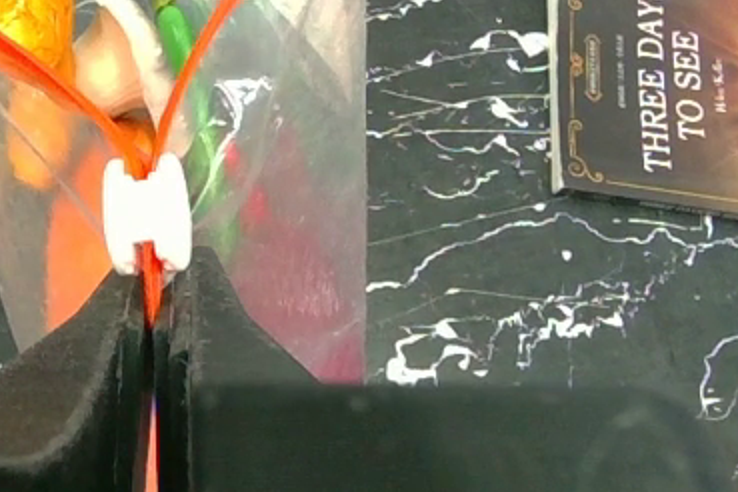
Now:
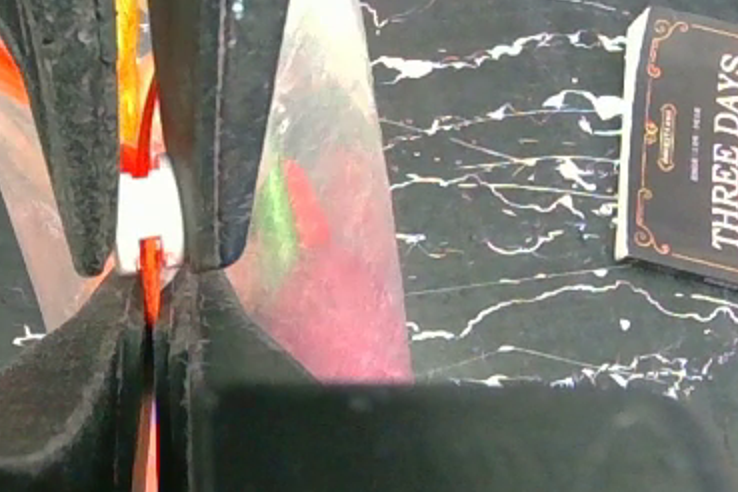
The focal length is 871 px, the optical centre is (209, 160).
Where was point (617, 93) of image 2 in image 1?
[541, 28]
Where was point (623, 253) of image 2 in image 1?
[559, 185]
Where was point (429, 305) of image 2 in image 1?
[373, 256]
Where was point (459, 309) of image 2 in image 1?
[403, 257]
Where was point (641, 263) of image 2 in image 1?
[577, 193]
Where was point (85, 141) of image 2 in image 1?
moved
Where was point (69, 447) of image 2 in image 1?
on the gripper
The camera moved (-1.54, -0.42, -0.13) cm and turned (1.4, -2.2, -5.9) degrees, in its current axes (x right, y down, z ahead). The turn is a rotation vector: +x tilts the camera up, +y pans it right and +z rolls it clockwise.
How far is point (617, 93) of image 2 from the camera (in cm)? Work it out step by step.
In image 1: (541, 28)
Lens distortion: small
Corrected for the turn = (541, 28) rotated by (-1.4, 2.2, 5.9) degrees = (590, 85)
Shift in x = 590 − 617 = -27 px
Pixels from centre = 590 − 209 = 381 px
Depth = (focal length × move right − pixels from centre × move ahead) ÷ shift = (871 × (-1.54) − 381 × (-0.13)) ÷ (-27) = (-1341.34 − (-49.53)) ÷ (-27) = -1291.81 ÷ (-27) = 47.8 cm
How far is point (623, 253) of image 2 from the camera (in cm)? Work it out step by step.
In image 1: (559, 185)
Lens distortion: small
Corrected for the turn = (559, 185) rotated by (-1.4, 2.2, 5.9) degrees = (593, 245)
Shift in x = 593 − 623 = -30 px
Pixels from centre = 593 − 209 = 384 px
Depth = (focal length × move right − pixels from centre × move ahead) ÷ shift = (871 × (-1.54) − 384 × (-0.13)) ÷ (-30) = (-1341.34 − (-49.92)) ÷ (-30) = -1291.42 ÷ (-30) = 43.0 cm
